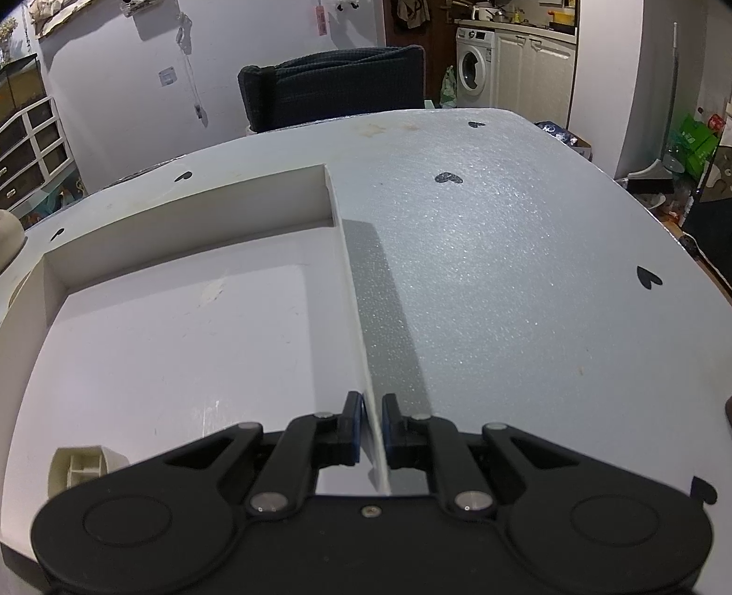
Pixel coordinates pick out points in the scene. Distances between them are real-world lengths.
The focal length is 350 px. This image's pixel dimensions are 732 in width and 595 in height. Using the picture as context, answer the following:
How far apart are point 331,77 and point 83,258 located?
0.530 m

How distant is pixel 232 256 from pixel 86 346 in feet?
0.486

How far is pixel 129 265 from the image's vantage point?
0.913 ft

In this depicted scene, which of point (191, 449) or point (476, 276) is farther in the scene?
point (476, 276)

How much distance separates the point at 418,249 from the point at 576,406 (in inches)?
6.00

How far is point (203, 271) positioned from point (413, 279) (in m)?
0.164

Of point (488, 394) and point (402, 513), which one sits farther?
point (488, 394)

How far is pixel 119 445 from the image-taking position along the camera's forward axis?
0.156m

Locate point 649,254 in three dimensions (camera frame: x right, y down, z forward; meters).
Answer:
(0.247, -0.042, 0.230)

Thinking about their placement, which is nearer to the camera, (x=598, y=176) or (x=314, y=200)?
(x=314, y=200)

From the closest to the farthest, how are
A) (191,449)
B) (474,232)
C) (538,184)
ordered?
(191,449), (474,232), (538,184)

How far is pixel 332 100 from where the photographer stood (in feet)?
1.965

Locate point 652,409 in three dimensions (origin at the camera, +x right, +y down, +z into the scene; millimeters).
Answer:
(163, 61, 140)

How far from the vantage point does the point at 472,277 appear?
226 millimetres

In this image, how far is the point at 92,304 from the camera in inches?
9.86

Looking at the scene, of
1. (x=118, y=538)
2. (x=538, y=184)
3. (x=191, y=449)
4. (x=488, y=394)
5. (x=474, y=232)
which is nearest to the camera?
(x=118, y=538)

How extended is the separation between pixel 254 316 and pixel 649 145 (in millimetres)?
1766

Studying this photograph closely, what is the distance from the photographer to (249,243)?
0.905 feet

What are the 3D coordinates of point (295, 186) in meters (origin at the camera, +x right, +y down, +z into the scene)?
(-0.056, -0.088, 0.265)

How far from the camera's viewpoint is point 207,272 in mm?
256

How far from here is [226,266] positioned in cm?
25.8

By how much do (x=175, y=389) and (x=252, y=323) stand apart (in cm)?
6.5

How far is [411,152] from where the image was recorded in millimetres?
376
